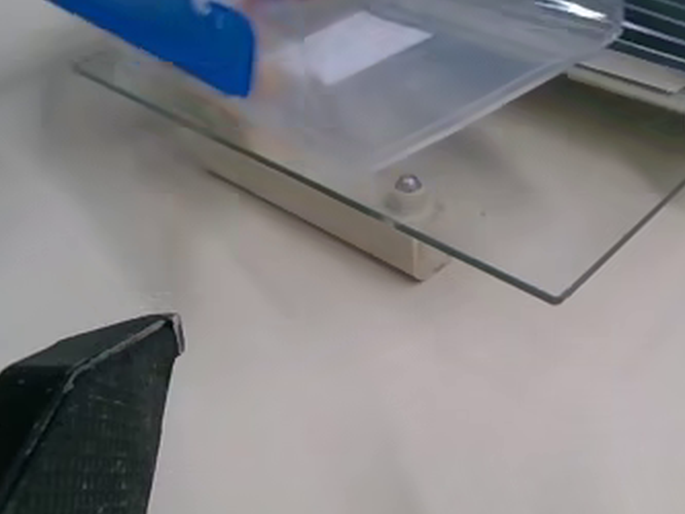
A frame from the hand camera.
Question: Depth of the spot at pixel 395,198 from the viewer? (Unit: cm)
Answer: 27.3 cm.

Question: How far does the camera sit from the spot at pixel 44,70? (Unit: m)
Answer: 0.439 m.

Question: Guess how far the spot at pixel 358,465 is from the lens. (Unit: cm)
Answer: 21.8 cm.

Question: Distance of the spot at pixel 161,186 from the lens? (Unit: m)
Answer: 0.341 m.

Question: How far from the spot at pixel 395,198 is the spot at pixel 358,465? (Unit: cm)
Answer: 9.4 cm.

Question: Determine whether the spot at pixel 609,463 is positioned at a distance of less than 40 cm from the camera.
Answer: Yep.

